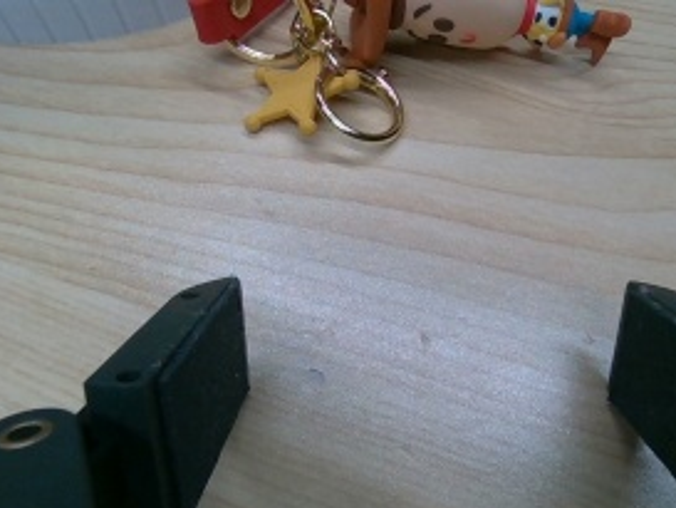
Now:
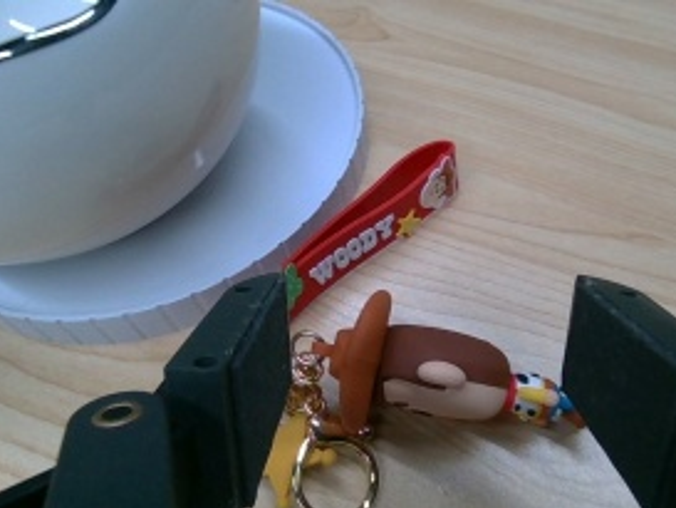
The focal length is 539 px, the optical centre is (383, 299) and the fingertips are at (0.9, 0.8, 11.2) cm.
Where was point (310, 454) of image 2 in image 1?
[330, 81]
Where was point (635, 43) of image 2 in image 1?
out of view
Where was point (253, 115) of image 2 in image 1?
out of view
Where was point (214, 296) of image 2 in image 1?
out of view
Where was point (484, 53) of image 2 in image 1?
out of view
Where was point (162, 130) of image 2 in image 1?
out of view
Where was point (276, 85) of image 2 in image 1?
out of view
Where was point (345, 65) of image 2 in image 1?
out of view
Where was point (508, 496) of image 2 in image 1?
[534, 118]
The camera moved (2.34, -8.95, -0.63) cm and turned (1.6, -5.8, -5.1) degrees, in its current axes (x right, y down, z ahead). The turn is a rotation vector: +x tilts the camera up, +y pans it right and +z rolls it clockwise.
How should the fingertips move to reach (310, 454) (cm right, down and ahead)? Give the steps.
Same point in image 1: (330, 81)
Lens distortion: small
Corrected for the turn = (330, 81) rotated by (-1.6, 5.8, 5.1) degrees = (404, 98)
Shift in y = 98 - 454 = -356 px
Pixels from centre = 98 - 299 = -201 px
Depth = (focal length * move down - pixels from centre * move ahead) / shift = (539 * (-8.95) - (-201) * (-0.63)) / (-356) = (-4824.05 - 126.63) / (-356) = -4950.68 / (-356) = 13.9 cm
Right of the camera = (x - centre x) * depth / focal length = (310 - 383) * 13.9 / 539 = -1.9 cm
Down from the camera = (y - centre y) * depth / focal length = (454 - 299) * 13.9 / 539 = 4.0 cm
Offset = (right, down, depth) - fingertips = (-1.9, 4.0, 13.9) - (0.9, 0.8, 11.2) = (-2.8, 3.2, 2.7) cm
Between the fingers? no
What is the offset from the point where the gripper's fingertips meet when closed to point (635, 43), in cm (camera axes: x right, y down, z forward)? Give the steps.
Same point in image 1: out of view, so can't triangulate
Estimated depth ~ 23.0 cm
Right of the camera = (x - centre x) * depth / focal length = (635 - 383) * 23.0 / 539 = 10.8 cm
Down from the camera = (y - centre y) * depth / focal length = (43 - 299) * 23.0 / 539 = -10.9 cm
Offset = (right, down, depth) - fingertips = (10.8, -10.9, 23.0) - (0.9, 0.8, 11.2) = (9.9, -11.7, 11.8) cm
Between the fingers? no
